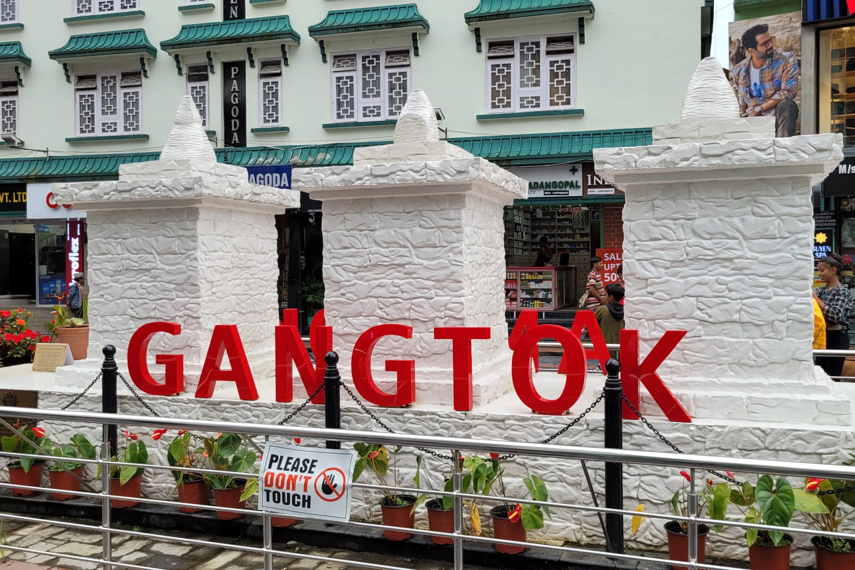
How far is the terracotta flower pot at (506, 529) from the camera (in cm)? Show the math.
Opposite edges: (507, 505), (507, 553)
Real span ≈ 33.7 cm
Span in pixels = 553 − 505 = 48 px
Focal length ≈ 700 px
Depth = focal length × real span / span in pixels = 700 × 33.7 / 48 = 491.5 cm
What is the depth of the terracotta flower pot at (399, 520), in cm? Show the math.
Opposite edges: (398, 494), (398, 540)
Real span ≈ 34.1 cm
Span in pixels = 540 − 494 = 46 px
Depth = focal length × real span / span in pixels = 700 × 34.1 / 46 = 518.9 cm
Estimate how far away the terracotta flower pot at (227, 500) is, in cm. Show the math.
Opposite edges: (229, 488), (229, 519)
Real span ≈ 25.3 cm
Span in pixels = 519 − 488 = 31 px
Depth = focal length × real span / span in pixels = 700 × 25.3 / 31 = 571.3 cm
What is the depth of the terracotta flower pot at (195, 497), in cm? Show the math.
Opposite edges: (193, 481), (193, 513)
Real span ≈ 26.1 cm
Span in pixels = 513 − 481 = 32 px
Depth = focal length × real span / span in pixels = 700 × 26.1 / 32 = 570.9 cm
